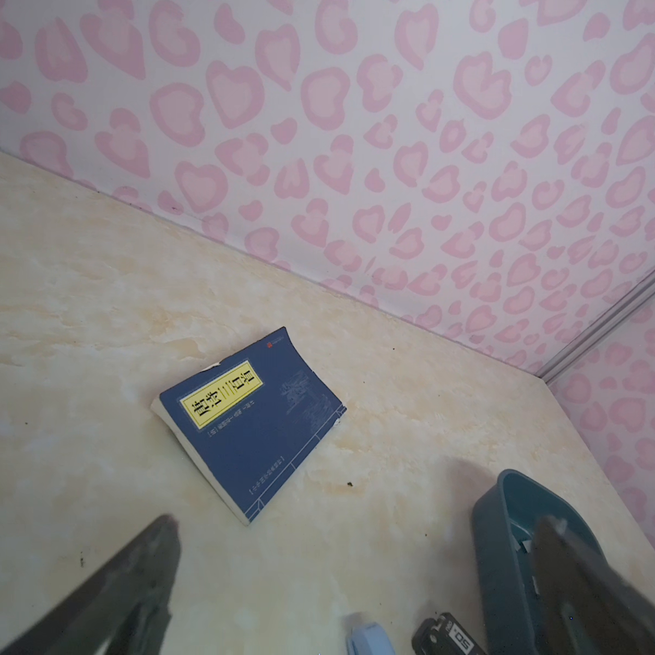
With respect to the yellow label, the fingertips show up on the right side of the frame.
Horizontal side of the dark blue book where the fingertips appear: right
